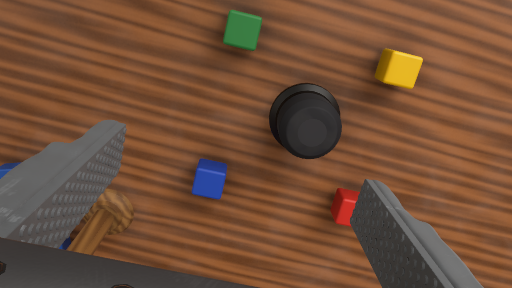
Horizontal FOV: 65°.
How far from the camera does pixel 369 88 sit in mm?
397

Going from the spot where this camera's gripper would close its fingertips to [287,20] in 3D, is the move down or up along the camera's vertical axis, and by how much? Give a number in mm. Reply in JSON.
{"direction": "up", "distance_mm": 130}

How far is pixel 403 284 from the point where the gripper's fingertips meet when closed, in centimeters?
8.3

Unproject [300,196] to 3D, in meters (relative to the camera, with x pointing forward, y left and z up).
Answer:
(0.433, -0.048, -0.057)

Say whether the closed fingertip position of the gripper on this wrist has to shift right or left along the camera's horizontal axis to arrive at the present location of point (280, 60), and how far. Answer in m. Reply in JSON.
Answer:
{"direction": "right", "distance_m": 0.030}

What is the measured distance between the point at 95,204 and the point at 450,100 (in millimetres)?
380

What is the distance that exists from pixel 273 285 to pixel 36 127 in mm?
310

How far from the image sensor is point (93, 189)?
14.5 centimetres

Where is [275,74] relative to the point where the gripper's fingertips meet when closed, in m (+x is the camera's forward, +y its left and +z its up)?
(0.205, -0.025, 0.082)

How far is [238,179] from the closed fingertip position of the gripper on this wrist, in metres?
0.241

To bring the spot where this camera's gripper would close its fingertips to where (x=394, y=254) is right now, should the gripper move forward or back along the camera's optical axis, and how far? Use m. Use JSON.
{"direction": "back", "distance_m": 0.042}

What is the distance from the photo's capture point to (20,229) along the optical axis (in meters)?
0.093

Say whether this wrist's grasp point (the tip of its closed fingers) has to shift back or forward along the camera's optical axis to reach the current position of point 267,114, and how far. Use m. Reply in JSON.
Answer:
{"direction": "forward", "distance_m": 0.218}

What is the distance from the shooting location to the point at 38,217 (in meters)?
0.101

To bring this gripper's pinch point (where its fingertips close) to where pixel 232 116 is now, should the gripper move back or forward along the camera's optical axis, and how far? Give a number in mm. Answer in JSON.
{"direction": "forward", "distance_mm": 218}

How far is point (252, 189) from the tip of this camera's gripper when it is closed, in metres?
0.246

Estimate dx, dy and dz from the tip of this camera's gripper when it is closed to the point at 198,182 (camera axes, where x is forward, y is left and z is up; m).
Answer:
(0.207, 0.051, -0.023)

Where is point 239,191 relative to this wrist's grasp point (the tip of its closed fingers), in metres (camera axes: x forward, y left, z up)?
(0.244, 0.012, -0.037)

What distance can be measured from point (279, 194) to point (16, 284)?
1.239ft

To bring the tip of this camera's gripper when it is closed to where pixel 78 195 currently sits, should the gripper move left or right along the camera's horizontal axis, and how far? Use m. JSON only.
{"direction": "left", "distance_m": 0.052}
